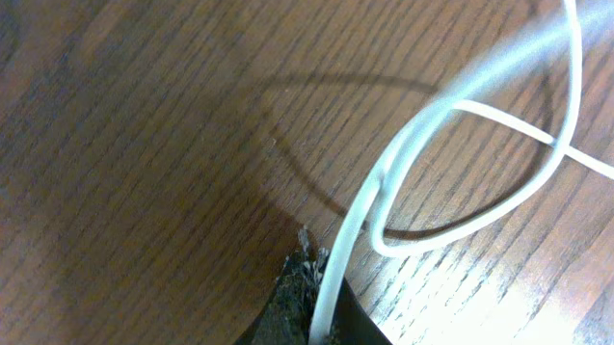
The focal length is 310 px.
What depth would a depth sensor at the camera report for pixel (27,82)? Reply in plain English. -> Close to 88 mm.
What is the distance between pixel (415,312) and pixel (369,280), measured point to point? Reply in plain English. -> Roughly 19 mm.
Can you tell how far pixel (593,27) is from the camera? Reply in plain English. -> That's 106 mm.
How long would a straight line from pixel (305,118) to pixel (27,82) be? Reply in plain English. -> It comes to 80 mm.
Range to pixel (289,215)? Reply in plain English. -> Estimated at 97 mm.
